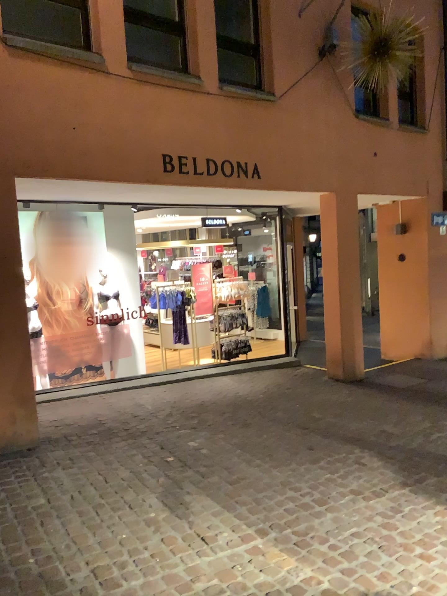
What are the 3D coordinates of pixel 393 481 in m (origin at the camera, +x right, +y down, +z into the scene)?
(1.22, 1.36, 3.53)

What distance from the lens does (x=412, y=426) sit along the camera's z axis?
470cm

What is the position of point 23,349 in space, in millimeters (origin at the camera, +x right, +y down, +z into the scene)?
(-1613, 468, 3998)

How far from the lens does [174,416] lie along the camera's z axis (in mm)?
4895

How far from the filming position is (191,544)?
268 centimetres

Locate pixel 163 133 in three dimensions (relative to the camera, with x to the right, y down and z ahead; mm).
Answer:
(-583, -1555, 4836)

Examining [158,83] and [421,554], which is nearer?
[421,554]

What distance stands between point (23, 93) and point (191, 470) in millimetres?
3218

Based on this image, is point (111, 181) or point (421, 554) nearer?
point (421, 554)

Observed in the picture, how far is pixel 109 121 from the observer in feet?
14.6

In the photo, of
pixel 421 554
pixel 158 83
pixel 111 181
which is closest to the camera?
pixel 421 554

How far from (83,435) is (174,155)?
2.77 meters

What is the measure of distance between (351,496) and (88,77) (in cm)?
396

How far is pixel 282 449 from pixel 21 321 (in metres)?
2.38

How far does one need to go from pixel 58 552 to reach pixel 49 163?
9.62ft

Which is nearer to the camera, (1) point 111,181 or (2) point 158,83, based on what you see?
(1) point 111,181

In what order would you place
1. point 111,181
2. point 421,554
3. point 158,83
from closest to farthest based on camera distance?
point 421,554, point 111,181, point 158,83

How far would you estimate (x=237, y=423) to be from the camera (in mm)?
4730

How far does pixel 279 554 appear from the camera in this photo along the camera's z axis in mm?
2609

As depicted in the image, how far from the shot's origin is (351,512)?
3080 mm

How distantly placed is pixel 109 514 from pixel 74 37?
12.3ft

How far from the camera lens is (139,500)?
124 inches

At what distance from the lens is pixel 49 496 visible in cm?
316
